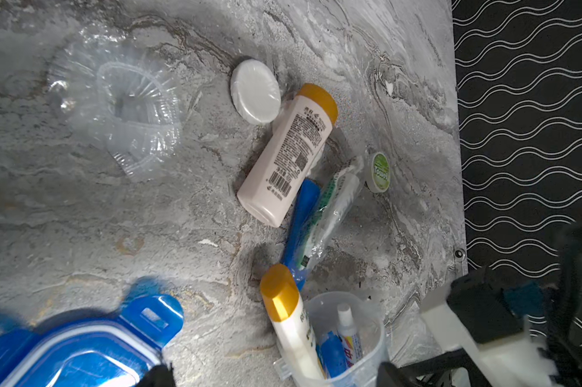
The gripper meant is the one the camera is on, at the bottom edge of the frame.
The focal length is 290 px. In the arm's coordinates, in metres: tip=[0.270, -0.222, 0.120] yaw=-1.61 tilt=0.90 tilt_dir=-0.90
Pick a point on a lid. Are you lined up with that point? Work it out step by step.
Lid: at (253, 85)
Spot straight below the gripper: (157, 320)
Offset right in the image: about 0.070 m
Offset up in the image: about 0.155 m
Image right, in the arm's axes = (cos(yaw), sin(yaw)) = (cos(-1.61), sin(-1.61)) = (-0.039, -0.999)
Image up, in the arm's axes = (-sin(yaw), cos(yaw)) = (0.999, -0.039)
Move = offset right * image right + offset up * image up = 0.070 * (-0.039, -0.999) + 0.155 * (0.999, -0.039) = (0.152, -0.076) m
Target = tip + move = (0.270, -0.222) + (0.152, -0.076) = (0.422, -0.298) m
Distance to move = sqrt(0.152^2 + (-0.076)^2) = 0.170 m
Lined up (within 0.02 m)? 0.170 >= 0.02, so no
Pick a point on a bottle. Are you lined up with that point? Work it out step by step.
Bottle: at (268, 191)
Spot straight below the gripper: (157, 320)
Offset right in the image: about 0.080 m
Offset up in the image: about 0.078 m
Image right, in the arm's axes = (cos(yaw), sin(yaw)) = (cos(-1.61), sin(-1.61)) = (-0.039, -0.999)
Image up, in the arm's axes = (-sin(yaw), cos(yaw)) = (0.999, -0.039)
Move = offset right * image right + offset up * image up = 0.080 * (-0.039, -0.999) + 0.078 * (0.999, -0.039) = (0.075, -0.083) m
Target = tip + move = (0.270, -0.222) + (0.075, -0.083) = (0.345, -0.305) m
Distance to move = sqrt(0.075^2 + (-0.083)^2) = 0.112 m
Lined up (within 0.02 m)? 0.112 >= 0.02, so no
